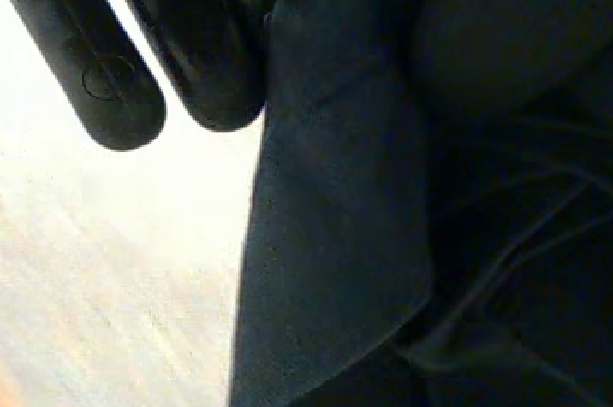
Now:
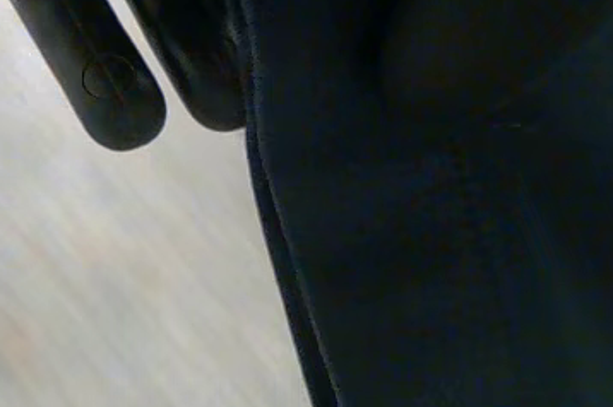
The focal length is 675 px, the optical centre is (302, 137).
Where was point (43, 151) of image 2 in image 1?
[219, 291]
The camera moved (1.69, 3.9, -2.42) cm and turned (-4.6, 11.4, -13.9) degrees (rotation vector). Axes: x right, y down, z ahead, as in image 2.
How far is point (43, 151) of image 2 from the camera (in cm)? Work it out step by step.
Match in image 1: (219, 291)
Lens distortion: small
With the camera's turn undone = (219, 291) rotated by (4.6, -11.4, 13.9) degrees = (51, 200)
Parallax in y = 200 - 151 = 49 px
Pixels from centre = 200 - 137 = 63 px
Depth = (focal length * move down - pixels from centre * move ahead) / parallax = (675 * 3.9 - 63 * (-2.42)) / 49 = (2632.5 - (-152.46)) / 49 = 2784.96 / 49 = 56.8 cm
